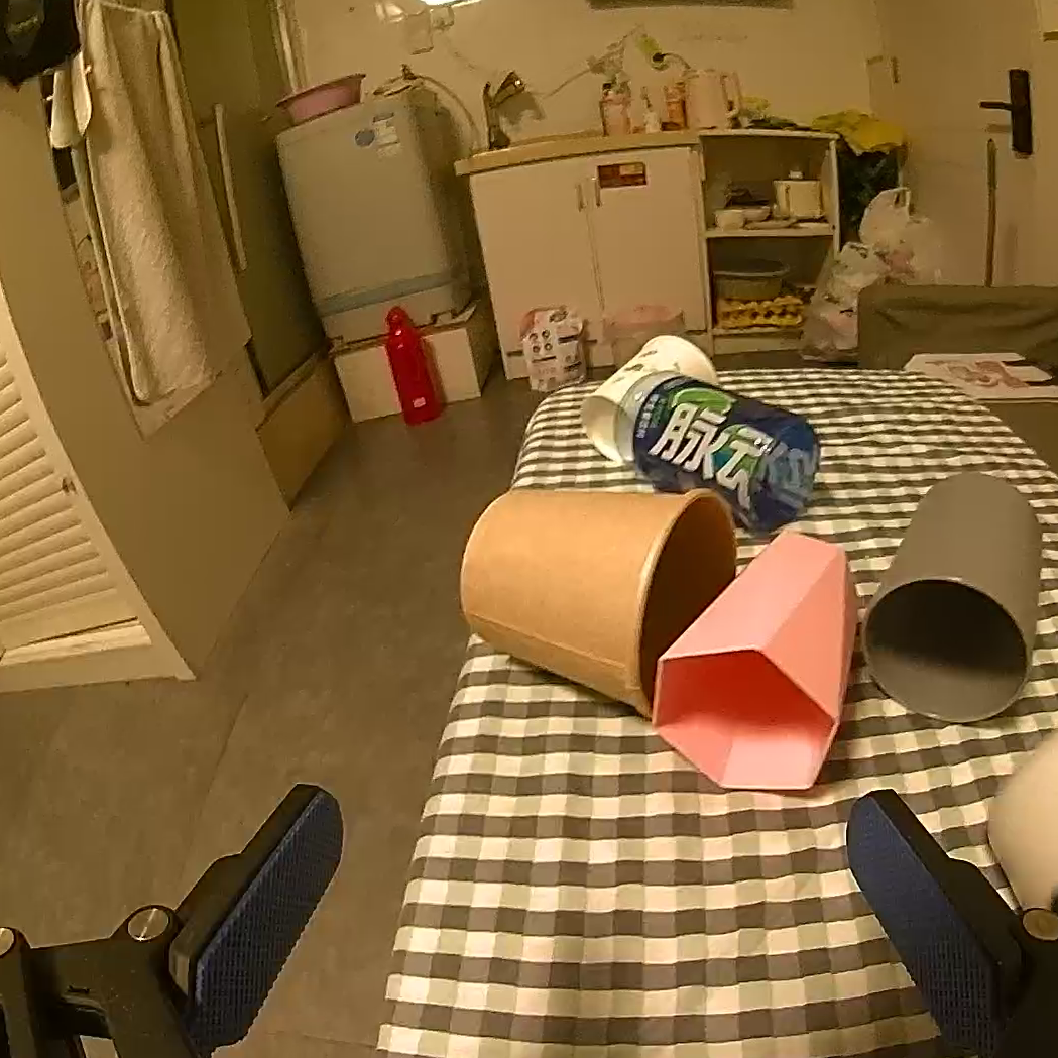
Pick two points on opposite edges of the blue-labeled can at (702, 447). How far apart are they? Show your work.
Real size ≈ 10.9 cm
Opposite edges: (634, 424), (812, 485)
Apparent size = √((812 - 634)² + (485 - 424)²) = 188 px
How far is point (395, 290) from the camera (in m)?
1.706
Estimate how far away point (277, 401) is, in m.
1.545
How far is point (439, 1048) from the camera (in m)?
0.157
